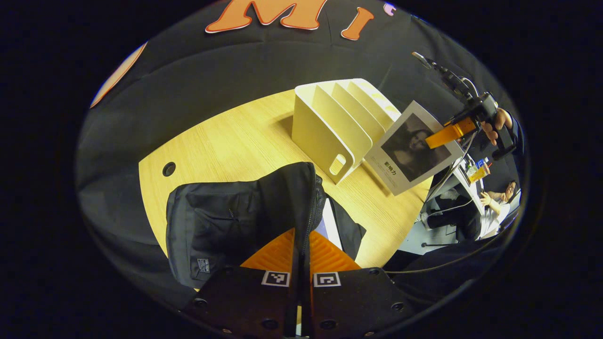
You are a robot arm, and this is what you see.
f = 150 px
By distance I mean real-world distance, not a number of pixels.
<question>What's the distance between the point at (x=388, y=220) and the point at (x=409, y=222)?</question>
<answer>Taking depth into account, the point at (x=388, y=220) and the point at (x=409, y=222) are 10 cm apart.</answer>
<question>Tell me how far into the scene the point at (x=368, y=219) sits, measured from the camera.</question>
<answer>The point at (x=368, y=219) appears at a camera distance of 39 cm.</answer>
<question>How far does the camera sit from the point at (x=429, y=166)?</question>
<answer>As far as I can tell, the point at (x=429, y=166) is 25 cm from the camera.</answer>
